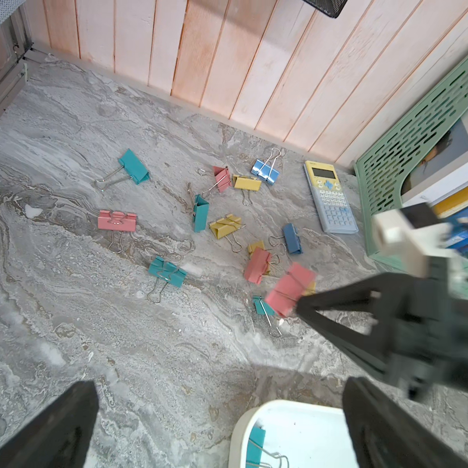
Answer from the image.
<question>Next: the teal binder clip seen at (129, 161) or the calculator seen at (334, 210), which is closer to the camera?</question>
<answer>the teal binder clip</answer>
<question>Give an estimate of the overall length of the calculator seen at (334, 210). [m]</question>
<answer>0.161 m</answer>
<question>Give me the range from the camera to the yellow clip seen at (227, 225). [m]</question>
<answer>0.428 m</answer>
<question>Need depth of the blue clip seen at (290, 233) from the camera. [m]</question>
<answer>0.466 m</answer>
